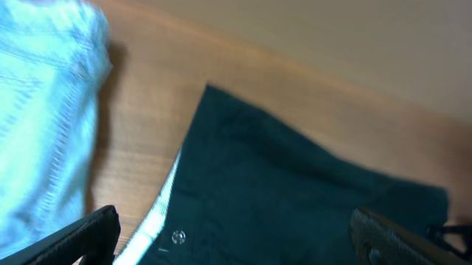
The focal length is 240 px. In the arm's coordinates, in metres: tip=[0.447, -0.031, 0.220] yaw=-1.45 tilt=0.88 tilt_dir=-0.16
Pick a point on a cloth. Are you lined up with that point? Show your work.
Cloth: at (54, 62)
Spot straight below the gripper: (175, 224)
Error right in the image ~ -0.156 m
Error up in the image ~ 0.168 m
Image right, in the arm's axes = (cos(yaw), sin(yaw)) = (cos(-1.45), sin(-1.45)) = (0.121, -0.993)
Image up, in the arm's axes = (-sin(yaw), cos(yaw)) = (0.993, 0.121)
Move = error right * image right + error up * image up = -0.156 * (0.121, -0.993) + 0.168 * (0.993, 0.121) = (0.148, 0.175) m
Target = tip + move = (0.447, -0.031) + (0.148, 0.175) = (0.595, 0.144) m
Distance to move = sqrt(0.148**2 + 0.175**2) = 0.229 m
Lined up (within 0.02 m)? 0.229 >= 0.02, so no
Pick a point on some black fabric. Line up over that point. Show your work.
Black fabric: at (266, 196)
Spot straight below the gripper: (175, 224)
Error right in the image ~ 0.130 m
Error up in the image ~ 0.043 m
Image right, in the arm's axes = (cos(yaw), sin(yaw)) = (cos(-1.45), sin(-1.45)) = (0.121, -0.993)
Image up, in the arm's axes = (-sin(yaw), cos(yaw)) = (0.993, 0.121)
Move = error right * image right + error up * image up = 0.130 * (0.121, -0.993) + 0.043 * (0.993, 0.121) = (0.058, -0.124) m
Target = tip + move = (0.447, -0.031) + (0.058, -0.124) = (0.505, -0.155) m
Distance to move = sqrt(0.058**2 + (-0.124)**2) = 0.137 m
Lined up before the move (within 0.02 m)? 0.137 >= 0.02, so no
